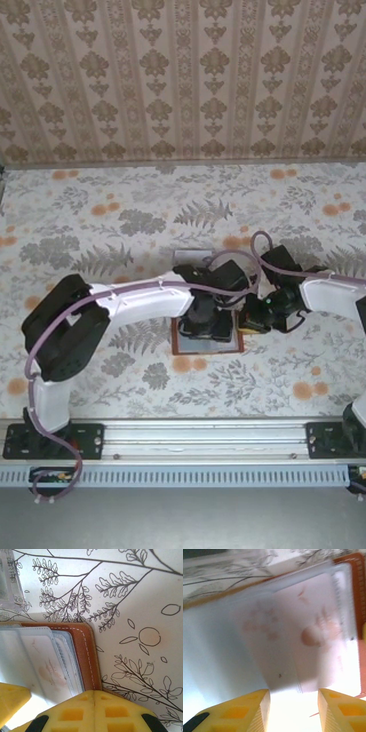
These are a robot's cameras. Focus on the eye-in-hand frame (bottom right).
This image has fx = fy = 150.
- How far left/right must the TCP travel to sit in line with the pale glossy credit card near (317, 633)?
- 1.4 cm right
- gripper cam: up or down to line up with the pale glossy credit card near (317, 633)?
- up
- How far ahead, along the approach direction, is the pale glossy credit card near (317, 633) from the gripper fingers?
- 1.3 cm
